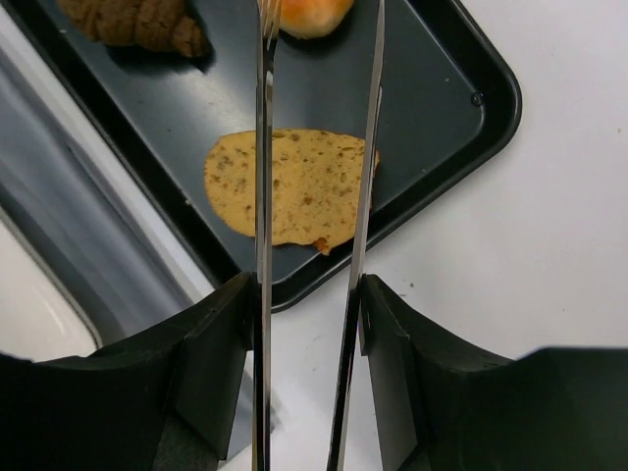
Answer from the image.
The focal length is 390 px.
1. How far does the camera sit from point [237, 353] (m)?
0.123
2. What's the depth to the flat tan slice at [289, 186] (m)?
0.250
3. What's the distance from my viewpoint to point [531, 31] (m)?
0.267
